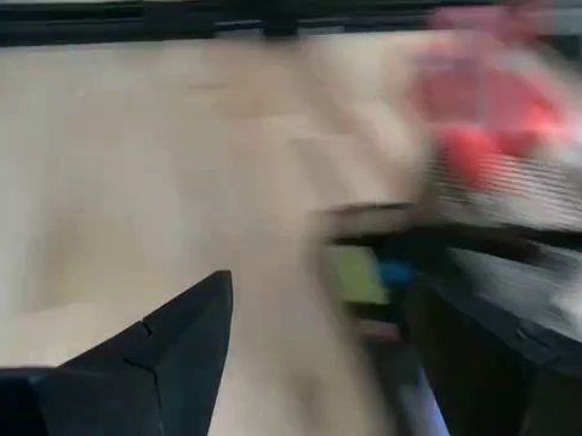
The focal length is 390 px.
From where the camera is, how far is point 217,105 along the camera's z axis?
1.298ft

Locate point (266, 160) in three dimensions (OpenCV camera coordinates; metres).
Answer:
(-0.022, -0.051, 0.346)

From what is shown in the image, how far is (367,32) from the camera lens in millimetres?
577

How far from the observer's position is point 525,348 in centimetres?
6.3

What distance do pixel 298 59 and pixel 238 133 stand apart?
177mm

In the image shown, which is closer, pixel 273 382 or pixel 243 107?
pixel 273 382

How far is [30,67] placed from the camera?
1.328 ft

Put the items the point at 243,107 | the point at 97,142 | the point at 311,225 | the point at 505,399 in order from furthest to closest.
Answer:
the point at 243,107, the point at 97,142, the point at 311,225, the point at 505,399

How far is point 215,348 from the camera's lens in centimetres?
8.7

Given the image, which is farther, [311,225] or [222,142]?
[222,142]

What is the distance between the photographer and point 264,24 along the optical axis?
1.700 feet

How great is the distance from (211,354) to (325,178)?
0.877 ft

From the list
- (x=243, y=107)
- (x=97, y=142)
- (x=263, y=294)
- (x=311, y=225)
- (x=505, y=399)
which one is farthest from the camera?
(x=243, y=107)

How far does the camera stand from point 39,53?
16.76 inches

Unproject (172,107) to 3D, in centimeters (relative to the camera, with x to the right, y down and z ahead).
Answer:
(-11.7, -10.9, 38.6)

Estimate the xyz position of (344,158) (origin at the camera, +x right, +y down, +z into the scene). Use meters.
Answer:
(0.049, -0.055, 0.363)

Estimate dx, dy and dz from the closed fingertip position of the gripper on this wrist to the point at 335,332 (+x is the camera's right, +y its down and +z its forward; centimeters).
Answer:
(1.8, 5.1, 13.2)

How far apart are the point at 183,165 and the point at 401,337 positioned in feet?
0.71

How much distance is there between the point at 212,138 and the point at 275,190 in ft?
0.28

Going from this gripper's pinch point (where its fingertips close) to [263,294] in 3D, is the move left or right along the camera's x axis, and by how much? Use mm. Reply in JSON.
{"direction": "left", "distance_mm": 27}

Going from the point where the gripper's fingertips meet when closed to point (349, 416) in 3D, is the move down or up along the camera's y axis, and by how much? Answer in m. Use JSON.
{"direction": "down", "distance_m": 0.086}

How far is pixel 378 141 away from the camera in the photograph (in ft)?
1.27

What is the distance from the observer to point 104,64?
0.43 meters

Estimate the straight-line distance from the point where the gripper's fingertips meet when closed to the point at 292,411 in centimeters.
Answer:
12.8

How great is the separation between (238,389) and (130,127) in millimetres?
255

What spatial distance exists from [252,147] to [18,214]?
0.19 meters

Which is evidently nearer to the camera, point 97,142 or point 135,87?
point 97,142
